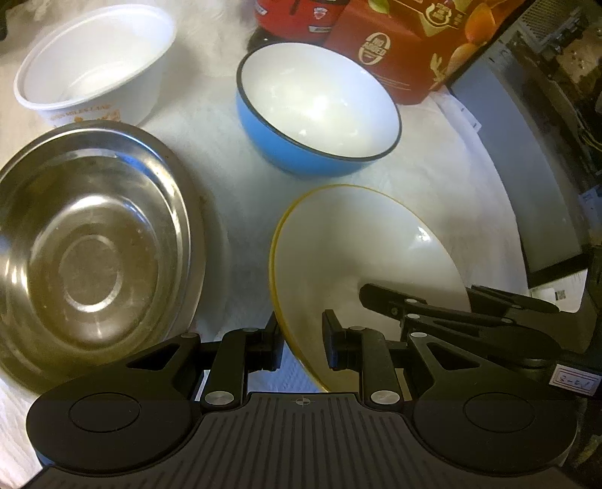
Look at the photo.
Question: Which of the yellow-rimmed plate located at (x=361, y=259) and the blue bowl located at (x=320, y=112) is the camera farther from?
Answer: The blue bowl

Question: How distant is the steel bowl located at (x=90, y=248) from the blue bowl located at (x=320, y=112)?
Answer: 9.5 in

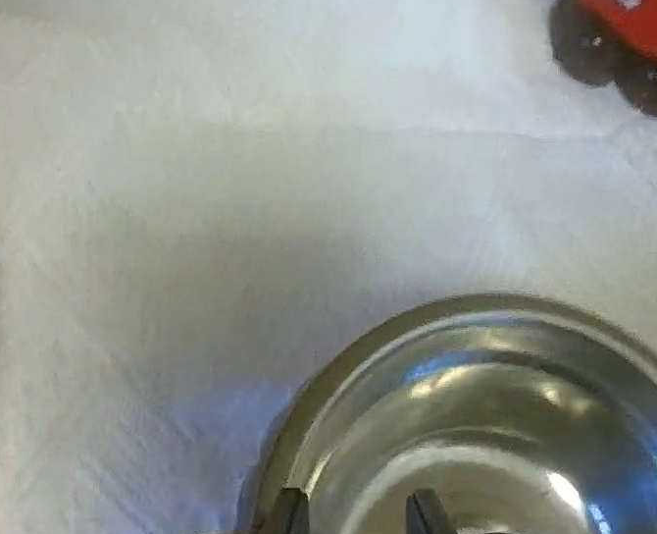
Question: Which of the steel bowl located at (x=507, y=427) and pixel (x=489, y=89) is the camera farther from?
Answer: Pixel (x=489, y=89)

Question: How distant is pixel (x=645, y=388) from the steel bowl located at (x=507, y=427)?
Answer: 2.0 in

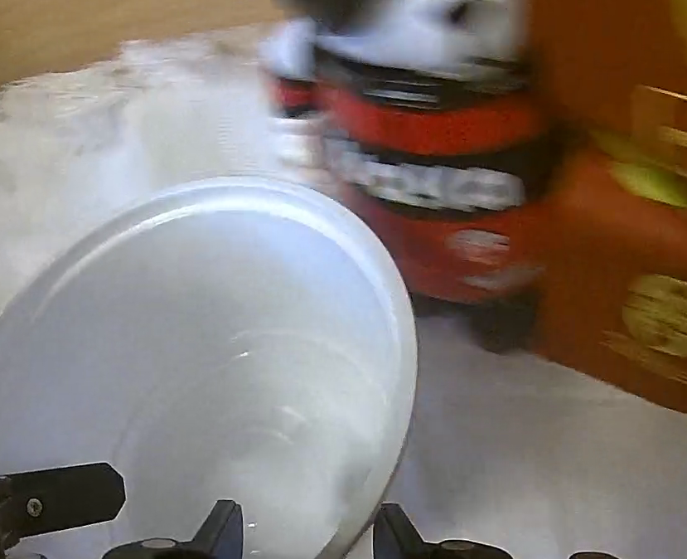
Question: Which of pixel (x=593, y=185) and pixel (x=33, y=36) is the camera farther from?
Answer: Pixel (x=33, y=36)

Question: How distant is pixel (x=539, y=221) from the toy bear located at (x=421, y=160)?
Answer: 1.9 in

